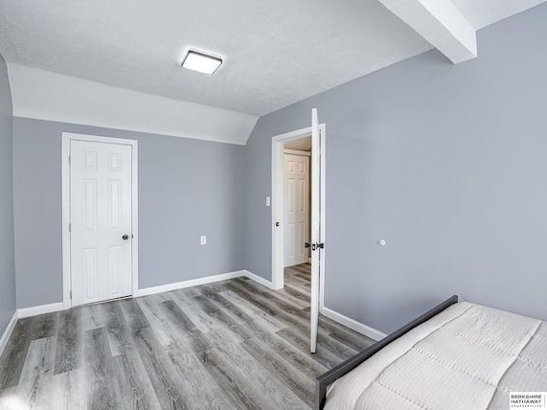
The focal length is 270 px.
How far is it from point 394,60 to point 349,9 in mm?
849

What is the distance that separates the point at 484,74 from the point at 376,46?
2.51 ft

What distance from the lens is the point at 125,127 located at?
3.34 m

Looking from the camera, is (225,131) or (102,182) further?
(225,131)

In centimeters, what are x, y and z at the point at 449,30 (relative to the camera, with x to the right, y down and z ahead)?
(105, -104, 160)

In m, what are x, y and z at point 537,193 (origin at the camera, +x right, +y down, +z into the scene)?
(1.60, -0.07, 1.63)

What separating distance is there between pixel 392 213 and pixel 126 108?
3.12m

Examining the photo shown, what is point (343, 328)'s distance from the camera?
2.73 m

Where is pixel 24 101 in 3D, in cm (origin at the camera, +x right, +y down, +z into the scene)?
(-254, -106, 271)

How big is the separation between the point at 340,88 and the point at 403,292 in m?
2.06

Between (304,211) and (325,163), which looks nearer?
(325,163)

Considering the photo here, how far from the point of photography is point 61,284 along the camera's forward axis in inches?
120

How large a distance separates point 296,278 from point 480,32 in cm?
356

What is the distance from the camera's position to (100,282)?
128 inches

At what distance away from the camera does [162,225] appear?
12.0ft

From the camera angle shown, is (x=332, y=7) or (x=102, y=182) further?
(x=102, y=182)

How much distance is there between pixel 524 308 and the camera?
1692mm

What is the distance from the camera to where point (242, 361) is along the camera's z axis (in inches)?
85.3

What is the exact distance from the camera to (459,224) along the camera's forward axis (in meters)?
1.97

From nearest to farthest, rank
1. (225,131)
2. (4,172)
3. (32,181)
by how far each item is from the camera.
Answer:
1. (4,172)
2. (32,181)
3. (225,131)

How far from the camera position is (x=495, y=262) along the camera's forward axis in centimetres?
181

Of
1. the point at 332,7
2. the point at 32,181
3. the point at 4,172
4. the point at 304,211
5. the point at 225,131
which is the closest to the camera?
the point at 332,7

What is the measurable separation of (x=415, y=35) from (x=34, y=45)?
2.89m
